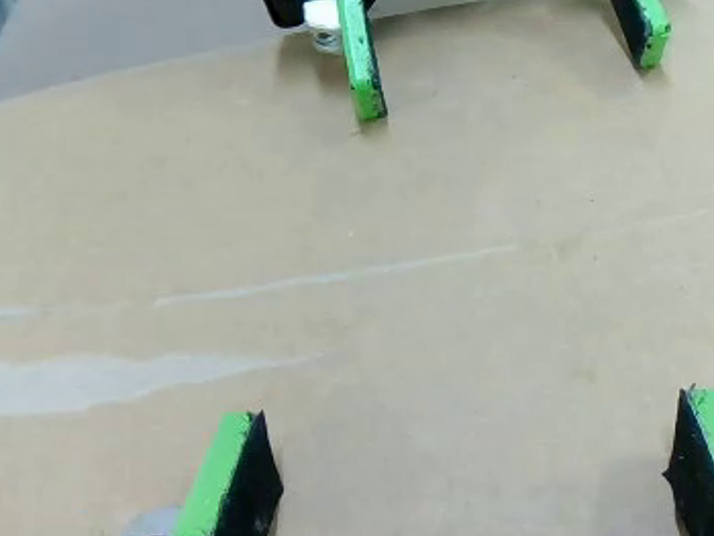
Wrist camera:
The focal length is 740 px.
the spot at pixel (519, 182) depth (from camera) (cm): 21.6
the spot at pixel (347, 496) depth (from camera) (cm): 16.1
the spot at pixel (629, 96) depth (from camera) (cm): 22.6
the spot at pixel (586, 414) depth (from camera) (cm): 16.4
